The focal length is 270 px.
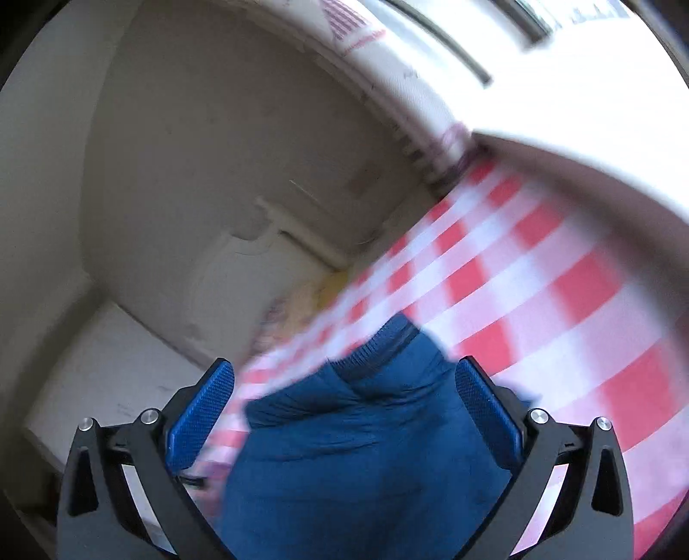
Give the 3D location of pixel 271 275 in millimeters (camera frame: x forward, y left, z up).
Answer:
(1472, 423, 52)

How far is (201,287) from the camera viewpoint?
158.8 centimetres

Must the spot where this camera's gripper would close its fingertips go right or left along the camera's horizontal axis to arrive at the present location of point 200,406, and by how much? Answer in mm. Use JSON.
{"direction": "left", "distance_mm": 50}

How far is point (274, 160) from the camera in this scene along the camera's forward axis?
1.11 meters

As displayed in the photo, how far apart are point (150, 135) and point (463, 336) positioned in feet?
5.67

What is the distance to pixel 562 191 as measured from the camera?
0.22 meters

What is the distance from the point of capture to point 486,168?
0.40 meters

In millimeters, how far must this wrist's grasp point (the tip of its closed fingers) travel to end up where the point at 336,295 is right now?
1061

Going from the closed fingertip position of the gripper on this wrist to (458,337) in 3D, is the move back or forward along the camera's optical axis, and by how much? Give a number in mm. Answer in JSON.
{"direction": "forward", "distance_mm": 140}

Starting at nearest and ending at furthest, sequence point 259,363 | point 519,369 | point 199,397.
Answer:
1. point 199,397
2. point 519,369
3. point 259,363

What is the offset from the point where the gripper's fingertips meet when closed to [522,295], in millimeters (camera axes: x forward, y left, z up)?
(90, -172, 26)

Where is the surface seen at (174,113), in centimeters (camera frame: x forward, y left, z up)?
(96.0, 90.5, 90.0)

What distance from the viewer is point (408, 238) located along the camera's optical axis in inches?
20.96

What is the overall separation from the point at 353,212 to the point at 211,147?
810 millimetres

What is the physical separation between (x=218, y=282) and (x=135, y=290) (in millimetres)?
1001

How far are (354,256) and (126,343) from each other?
7.269ft

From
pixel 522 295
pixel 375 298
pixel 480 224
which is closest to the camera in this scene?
pixel 522 295

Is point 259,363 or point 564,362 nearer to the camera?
point 564,362

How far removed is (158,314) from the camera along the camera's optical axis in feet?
6.03

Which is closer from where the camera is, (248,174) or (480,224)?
(480,224)

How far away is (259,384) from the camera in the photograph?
2.489ft

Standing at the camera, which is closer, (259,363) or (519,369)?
(519,369)

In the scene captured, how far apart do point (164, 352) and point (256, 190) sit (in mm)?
1858

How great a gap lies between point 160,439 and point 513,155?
47.1 centimetres

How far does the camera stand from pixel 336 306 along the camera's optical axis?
652 mm

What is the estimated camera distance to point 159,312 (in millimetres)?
1822

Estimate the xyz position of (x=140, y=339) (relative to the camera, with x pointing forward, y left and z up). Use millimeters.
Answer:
(1891, 1927, -511)
